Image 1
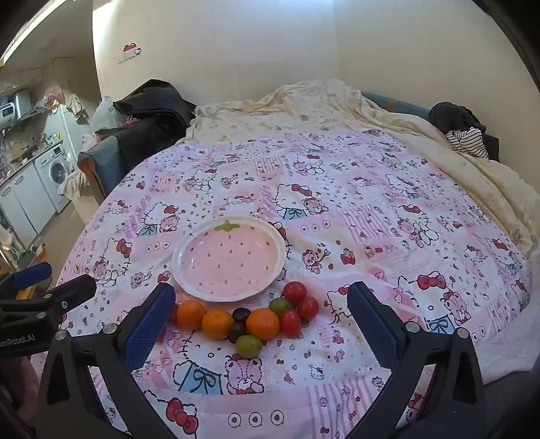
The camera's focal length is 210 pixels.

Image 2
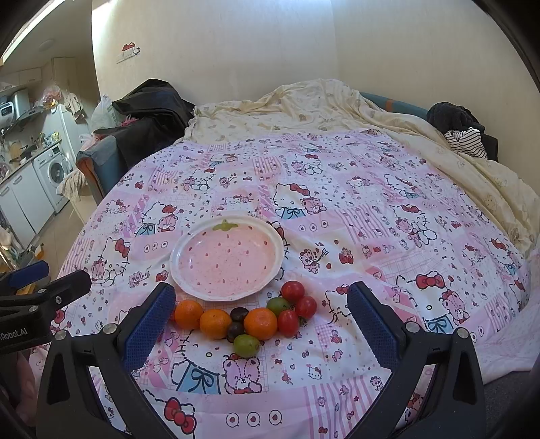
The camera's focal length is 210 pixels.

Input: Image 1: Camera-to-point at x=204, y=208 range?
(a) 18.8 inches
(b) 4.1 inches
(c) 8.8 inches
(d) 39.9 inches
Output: a
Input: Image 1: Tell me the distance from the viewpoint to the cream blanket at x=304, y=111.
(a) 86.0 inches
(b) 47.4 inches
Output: b
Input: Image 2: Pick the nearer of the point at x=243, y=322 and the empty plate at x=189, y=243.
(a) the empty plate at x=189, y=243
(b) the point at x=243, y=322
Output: b
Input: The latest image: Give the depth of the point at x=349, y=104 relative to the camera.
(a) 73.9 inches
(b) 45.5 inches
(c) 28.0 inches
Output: b
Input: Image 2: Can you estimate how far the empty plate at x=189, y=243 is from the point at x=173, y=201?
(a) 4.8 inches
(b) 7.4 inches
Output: b
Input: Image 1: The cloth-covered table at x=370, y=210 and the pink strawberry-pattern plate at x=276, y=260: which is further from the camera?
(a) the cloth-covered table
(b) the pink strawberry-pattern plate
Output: a
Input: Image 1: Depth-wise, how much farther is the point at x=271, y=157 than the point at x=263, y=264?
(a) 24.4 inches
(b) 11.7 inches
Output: b
